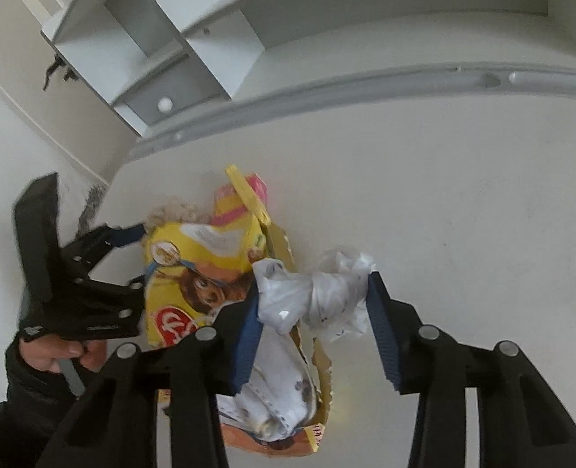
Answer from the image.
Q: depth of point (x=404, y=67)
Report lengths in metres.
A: 0.214
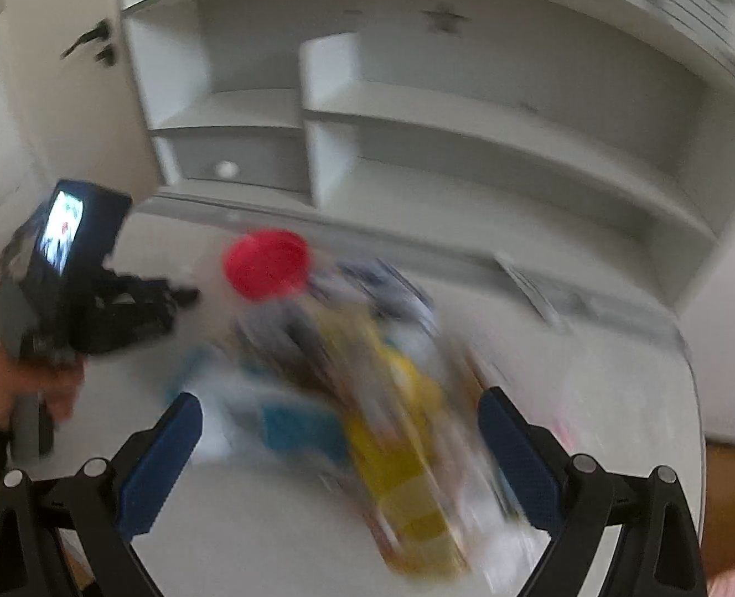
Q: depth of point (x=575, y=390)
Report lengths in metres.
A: 0.270
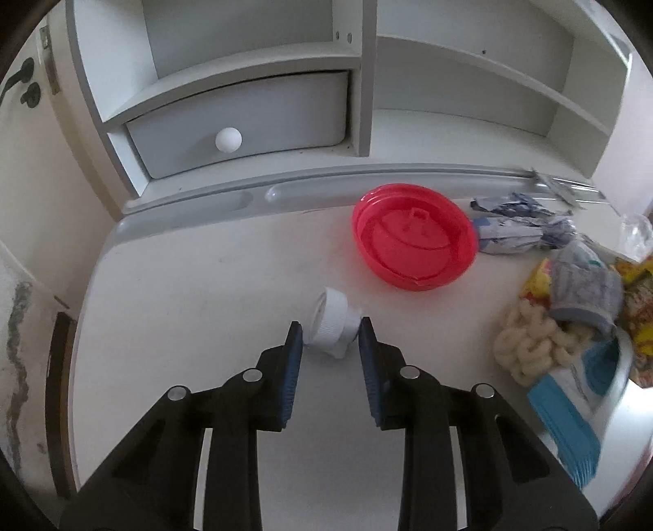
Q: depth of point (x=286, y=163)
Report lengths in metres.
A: 0.217
